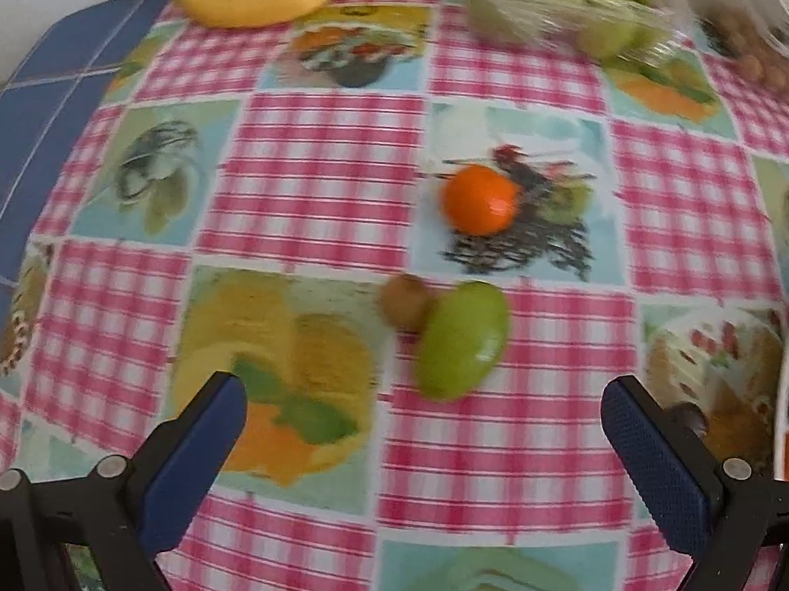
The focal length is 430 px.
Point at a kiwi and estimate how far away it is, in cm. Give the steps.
Position in the image: (407, 302)
Edges: (392, 327), (418, 277)
Size in pixels = √((418 − 392)² + (327 − 277)²) = 56 px
Real size ≈ 2.6 cm
Depth = focal length × real size ÷ size in pixels = 430 × 2.6 ÷ 56 = 20.0 cm
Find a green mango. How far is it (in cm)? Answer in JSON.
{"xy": [464, 342], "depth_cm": 17.0}
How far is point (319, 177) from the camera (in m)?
0.24
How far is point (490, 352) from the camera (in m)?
0.17
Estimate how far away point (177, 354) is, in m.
0.20
